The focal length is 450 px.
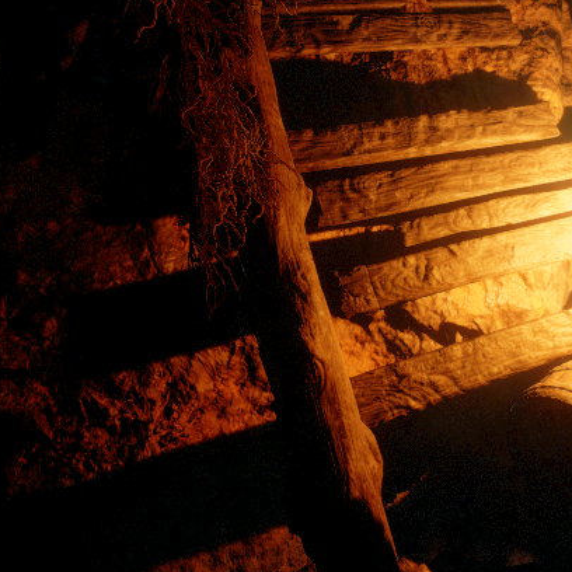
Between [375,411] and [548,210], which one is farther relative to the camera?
[548,210]

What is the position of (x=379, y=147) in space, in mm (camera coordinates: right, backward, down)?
(534, -2464, -792)

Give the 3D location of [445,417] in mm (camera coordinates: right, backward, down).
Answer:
(1039, -3009, 836)

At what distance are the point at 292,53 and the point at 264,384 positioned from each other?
190 centimetres

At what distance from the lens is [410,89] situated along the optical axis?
2.74 meters

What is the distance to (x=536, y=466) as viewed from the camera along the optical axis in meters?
2.48

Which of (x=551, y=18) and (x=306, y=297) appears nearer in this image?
(x=306, y=297)

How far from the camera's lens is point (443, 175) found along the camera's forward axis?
8.39 feet

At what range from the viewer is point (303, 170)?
2375 mm

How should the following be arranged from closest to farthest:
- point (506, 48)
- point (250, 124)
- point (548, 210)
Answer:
point (250, 124), point (548, 210), point (506, 48)

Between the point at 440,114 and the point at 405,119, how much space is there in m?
0.26

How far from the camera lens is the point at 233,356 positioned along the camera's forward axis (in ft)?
8.44

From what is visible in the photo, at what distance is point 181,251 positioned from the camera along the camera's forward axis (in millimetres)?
2537

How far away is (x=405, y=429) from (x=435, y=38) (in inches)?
99.9

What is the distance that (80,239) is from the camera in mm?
2367

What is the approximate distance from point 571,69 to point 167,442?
3751 millimetres

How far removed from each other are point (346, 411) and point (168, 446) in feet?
3.39

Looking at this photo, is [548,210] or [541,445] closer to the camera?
[541,445]

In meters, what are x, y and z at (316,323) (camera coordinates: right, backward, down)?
(0.13, -1.88, 0.15)

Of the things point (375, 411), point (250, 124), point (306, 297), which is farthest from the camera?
point (375, 411)

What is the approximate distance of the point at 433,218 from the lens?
98.9 inches

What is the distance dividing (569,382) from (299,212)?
5.48 feet

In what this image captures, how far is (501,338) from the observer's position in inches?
97.8
